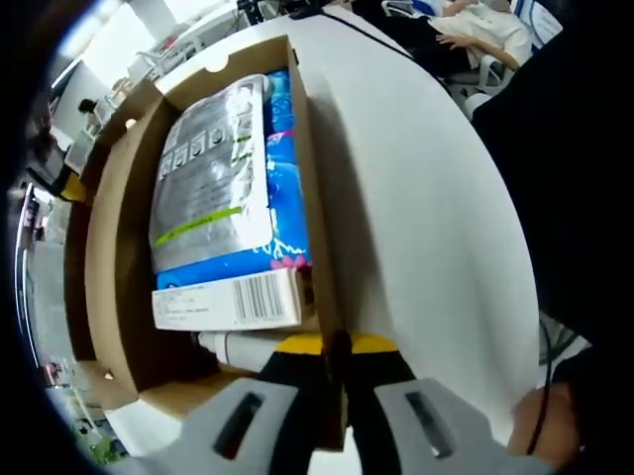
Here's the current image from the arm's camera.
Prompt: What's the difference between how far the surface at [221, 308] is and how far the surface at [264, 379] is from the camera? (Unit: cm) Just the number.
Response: 3.6

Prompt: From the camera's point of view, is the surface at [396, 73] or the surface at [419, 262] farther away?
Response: surface at [396, 73]

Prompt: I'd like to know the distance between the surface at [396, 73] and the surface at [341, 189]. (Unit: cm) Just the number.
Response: 19.5

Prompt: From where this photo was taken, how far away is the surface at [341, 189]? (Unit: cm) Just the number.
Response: 17.3

